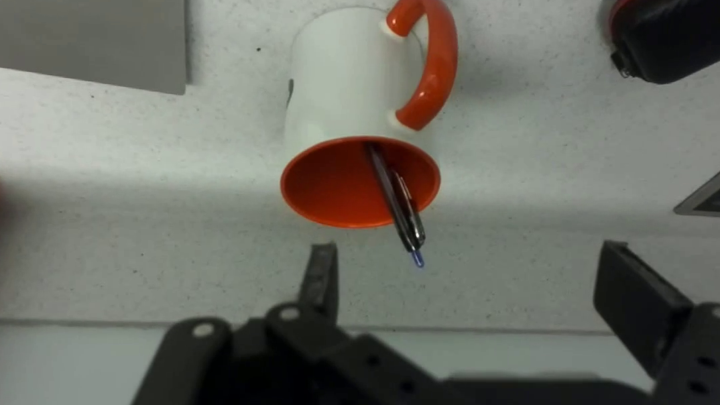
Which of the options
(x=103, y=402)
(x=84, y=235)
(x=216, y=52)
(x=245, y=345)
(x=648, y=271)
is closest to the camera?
(x=245, y=345)

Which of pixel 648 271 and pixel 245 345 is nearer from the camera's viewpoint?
pixel 245 345

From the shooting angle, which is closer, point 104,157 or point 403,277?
point 104,157

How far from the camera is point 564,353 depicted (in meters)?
0.434

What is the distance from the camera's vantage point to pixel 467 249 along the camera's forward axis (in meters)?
0.471

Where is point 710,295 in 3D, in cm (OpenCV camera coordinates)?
(34.7, 9.2, 47.9)

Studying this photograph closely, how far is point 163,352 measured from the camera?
0.102 meters

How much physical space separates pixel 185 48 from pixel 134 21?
36 mm

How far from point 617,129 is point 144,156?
0.362m

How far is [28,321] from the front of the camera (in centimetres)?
39.3

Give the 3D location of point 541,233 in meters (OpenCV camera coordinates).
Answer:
(0.183, 0.031, 0.491)

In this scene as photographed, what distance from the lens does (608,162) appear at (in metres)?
0.399

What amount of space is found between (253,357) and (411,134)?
14.3 cm

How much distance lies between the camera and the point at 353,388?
3.38 inches

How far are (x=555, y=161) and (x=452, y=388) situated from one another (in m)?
0.350

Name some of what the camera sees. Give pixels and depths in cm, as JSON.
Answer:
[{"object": "case", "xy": [696, 23], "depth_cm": 25.0}, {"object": "mug", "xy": [341, 80], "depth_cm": 24.2}, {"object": "pen", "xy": [397, 206], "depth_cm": 26.8}]

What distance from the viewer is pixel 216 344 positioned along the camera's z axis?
0.341ft

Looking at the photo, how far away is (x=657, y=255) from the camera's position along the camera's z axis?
0.495m
